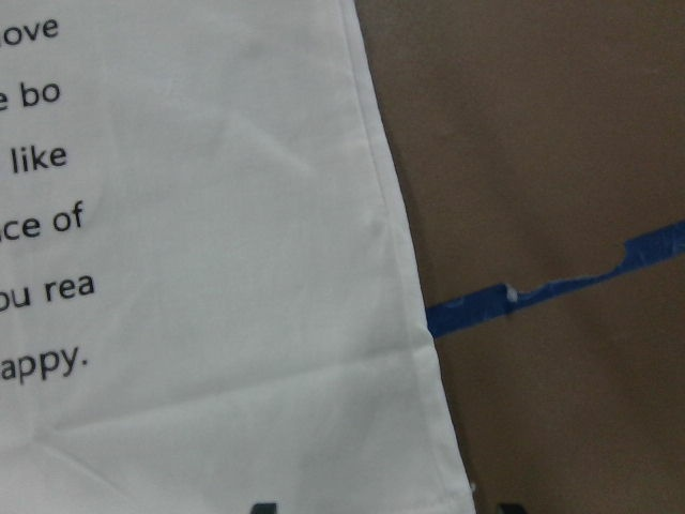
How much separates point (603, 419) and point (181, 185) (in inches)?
6.19

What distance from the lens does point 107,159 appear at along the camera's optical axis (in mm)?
169

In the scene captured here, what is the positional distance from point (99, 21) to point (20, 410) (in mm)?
134

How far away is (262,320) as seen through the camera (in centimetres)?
16.2

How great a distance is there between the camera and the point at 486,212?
0.541 ft

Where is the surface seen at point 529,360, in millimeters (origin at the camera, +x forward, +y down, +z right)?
(160, 34, 60)

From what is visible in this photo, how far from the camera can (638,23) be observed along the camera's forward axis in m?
0.170

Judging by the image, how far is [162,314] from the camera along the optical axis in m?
0.163

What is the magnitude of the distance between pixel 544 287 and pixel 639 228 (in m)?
0.037

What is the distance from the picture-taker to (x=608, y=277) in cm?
16.1

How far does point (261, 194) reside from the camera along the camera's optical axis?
0.167m

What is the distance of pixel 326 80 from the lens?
0.170 metres

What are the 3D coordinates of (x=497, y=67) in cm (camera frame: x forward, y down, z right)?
(17.0, -6.4, 5.3)

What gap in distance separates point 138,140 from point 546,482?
17.4 cm

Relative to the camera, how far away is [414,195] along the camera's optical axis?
0.167 m

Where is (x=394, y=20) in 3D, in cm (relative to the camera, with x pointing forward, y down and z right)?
(17.3, -8.2, 1.8)

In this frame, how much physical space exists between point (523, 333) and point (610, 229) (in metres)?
0.045

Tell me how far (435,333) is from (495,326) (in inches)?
0.77
